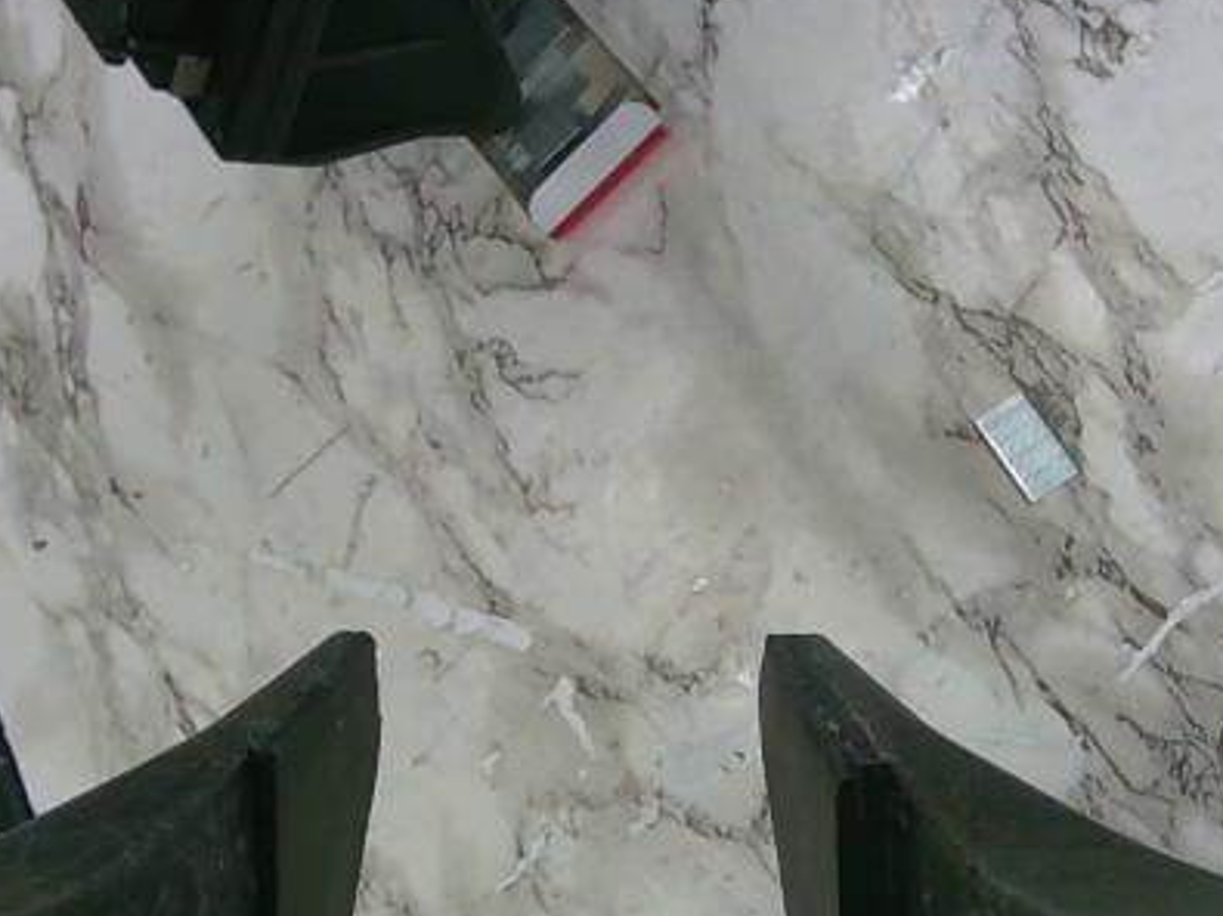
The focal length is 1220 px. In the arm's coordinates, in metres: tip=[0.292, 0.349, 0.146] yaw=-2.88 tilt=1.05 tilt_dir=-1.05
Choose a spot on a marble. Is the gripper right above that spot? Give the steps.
Marble: pixel (1153, 94)
Going straight down, the gripper lands at: (826, 648)
Error right in the picture ≈ 0.072 m
Error up in the picture ≈ 0.112 m
Picture right, in the arm's axes = (cos(yaw), sin(yaw)) = (cos(-2.88), sin(-2.88)) = (-0.966, -0.259)
Picture up, in the arm's axes = (-sin(yaw), cos(yaw)) = (0.259, -0.966)
Move = error right · picture right + error up · picture up = 0.072 · (-0.966, -0.259) + 0.112 · (0.259, -0.966) = (-0.041, -0.127) m
Goal = tip + move = (0.292, 0.349) + (-0.041, -0.127) = (0.251, 0.222) m
Length of the move = √((-0.041)² + (-0.127)²) = 0.133 m
Lined up (within 0.02 m)? 0.133 ≥ 0.02, so no
